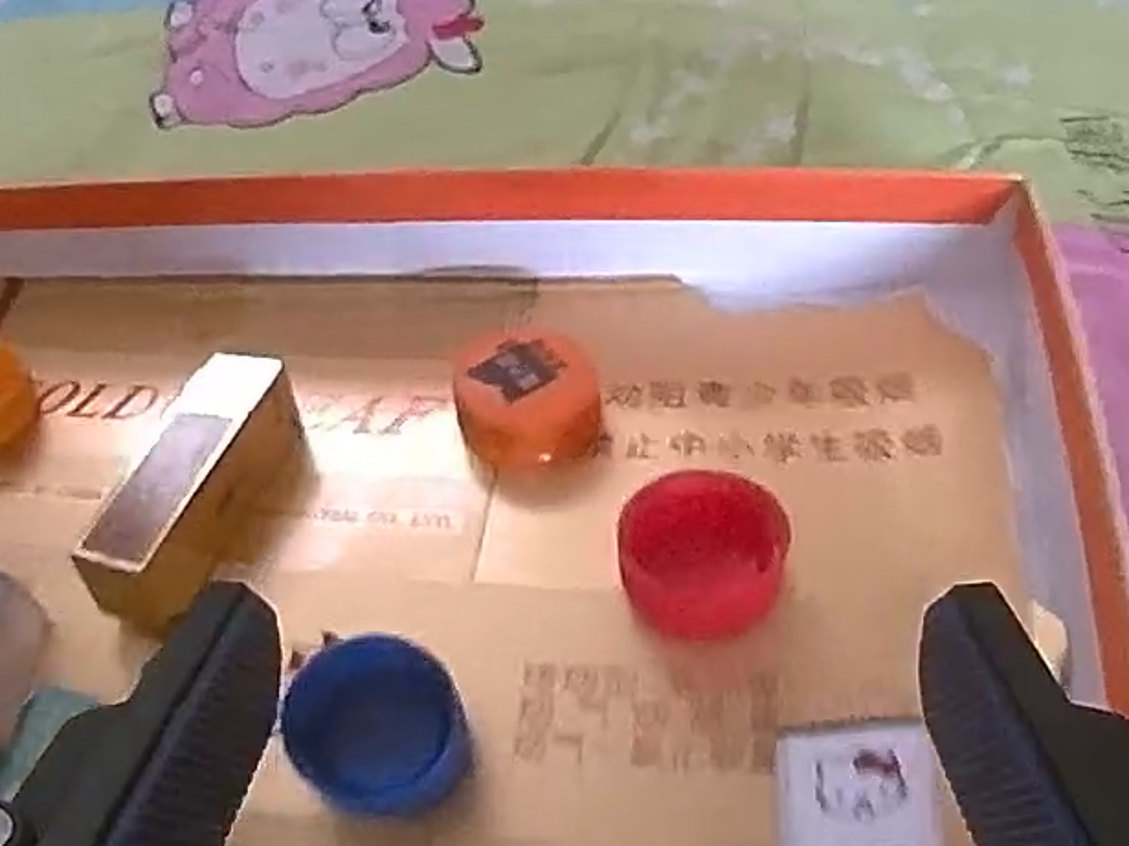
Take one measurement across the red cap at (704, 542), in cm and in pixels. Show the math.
True span ~ 3.2 cm
Edge pixels: (704, 470), (704, 646)
Span in the image = 646 - 470 = 176 px
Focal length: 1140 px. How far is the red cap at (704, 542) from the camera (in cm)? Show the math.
Distance = focal length * true span / span in the image = 1140 * 3.2 / 176 = 20.7 cm
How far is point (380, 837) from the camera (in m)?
0.172
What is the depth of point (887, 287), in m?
0.249
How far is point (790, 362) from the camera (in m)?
0.240
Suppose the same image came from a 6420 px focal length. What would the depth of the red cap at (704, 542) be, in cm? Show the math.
Distance = focal length * true span / span in the image = 6420 * 3.2 / 176 = 116.7 cm
